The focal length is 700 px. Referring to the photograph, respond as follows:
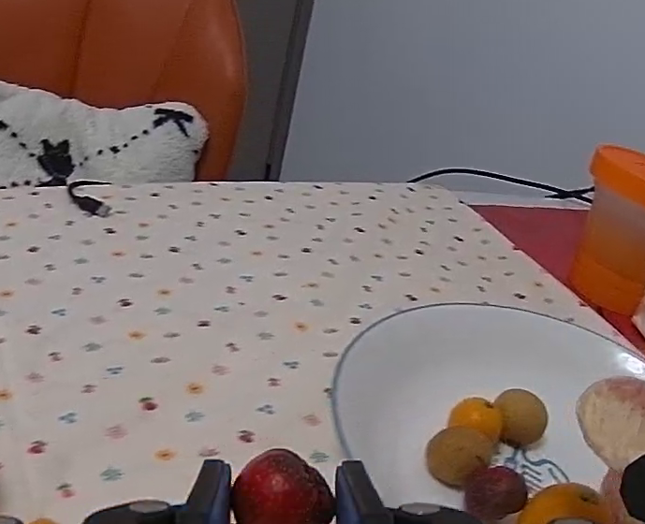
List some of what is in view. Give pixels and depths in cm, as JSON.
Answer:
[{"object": "white plate", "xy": [387, 362], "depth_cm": 31.4}, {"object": "small dark red fruit", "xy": [283, 498], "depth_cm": 13.9}, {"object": "orange chair", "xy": [78, 53], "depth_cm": 87.0}]

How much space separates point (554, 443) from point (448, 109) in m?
1.104

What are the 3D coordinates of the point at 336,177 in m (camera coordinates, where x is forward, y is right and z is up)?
(1.718, 0.035, 0.210)

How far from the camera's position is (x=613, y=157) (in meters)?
0.479

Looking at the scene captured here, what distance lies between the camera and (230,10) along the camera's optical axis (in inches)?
33.20

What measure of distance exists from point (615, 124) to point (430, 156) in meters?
0.467

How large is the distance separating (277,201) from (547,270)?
21.6 cm

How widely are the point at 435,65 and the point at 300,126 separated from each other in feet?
1.909

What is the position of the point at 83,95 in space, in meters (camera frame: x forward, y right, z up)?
(0.881, -0.317, 0.227)

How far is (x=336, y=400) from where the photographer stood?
26.4cm

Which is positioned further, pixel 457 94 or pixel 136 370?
pixel 457 94

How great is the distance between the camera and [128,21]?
33.71 inches

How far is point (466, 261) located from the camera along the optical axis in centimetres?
50.6

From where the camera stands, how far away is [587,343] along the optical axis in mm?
354

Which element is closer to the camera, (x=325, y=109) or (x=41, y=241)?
(x=41, y=241)

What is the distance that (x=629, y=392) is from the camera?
0.202 meters

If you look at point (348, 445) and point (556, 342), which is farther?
point (556, 342)

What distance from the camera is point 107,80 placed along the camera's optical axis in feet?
2.867
